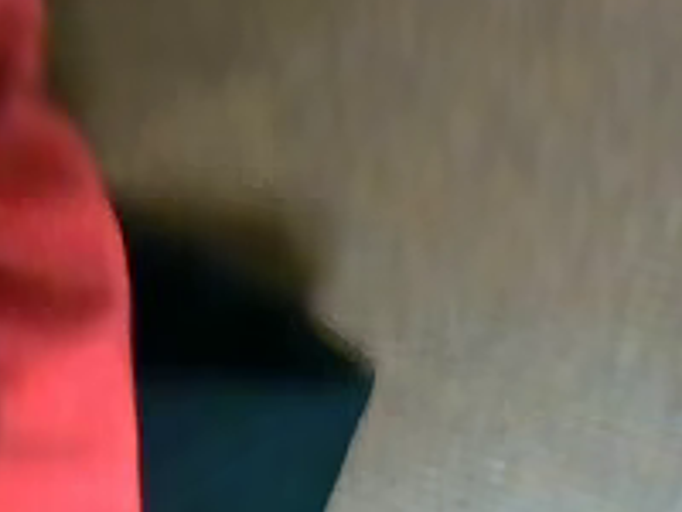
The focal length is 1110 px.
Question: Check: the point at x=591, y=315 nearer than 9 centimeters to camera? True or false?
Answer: false

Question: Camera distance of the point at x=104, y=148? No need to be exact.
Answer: Maybe 16 centimeters.

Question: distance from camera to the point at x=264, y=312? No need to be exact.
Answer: Close to 17 centimeters.

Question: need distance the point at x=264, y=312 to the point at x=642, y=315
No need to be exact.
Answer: Looks like 5 centimeters.

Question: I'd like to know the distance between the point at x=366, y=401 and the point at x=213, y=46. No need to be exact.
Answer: Looks like 6 centimeters.

